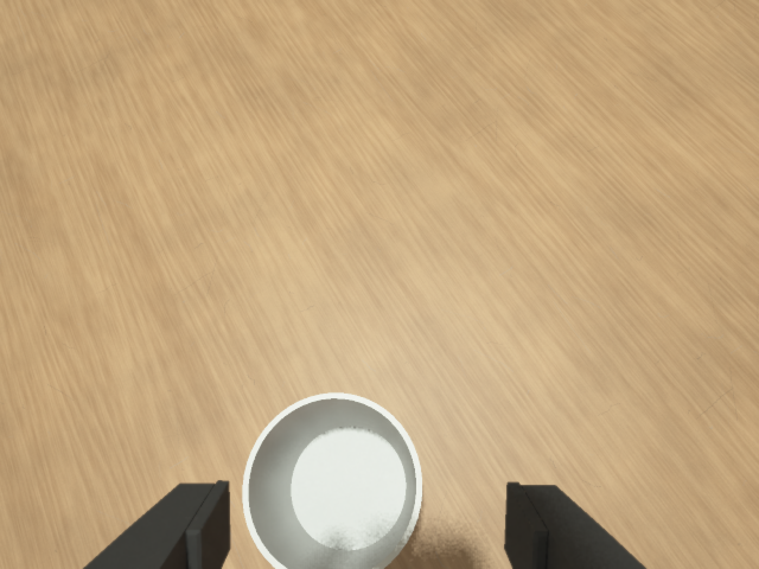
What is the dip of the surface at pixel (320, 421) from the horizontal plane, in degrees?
84
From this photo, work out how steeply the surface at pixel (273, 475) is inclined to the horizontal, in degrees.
85
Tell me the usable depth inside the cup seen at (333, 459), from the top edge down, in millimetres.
58
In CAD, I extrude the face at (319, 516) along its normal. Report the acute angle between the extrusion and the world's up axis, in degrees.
0
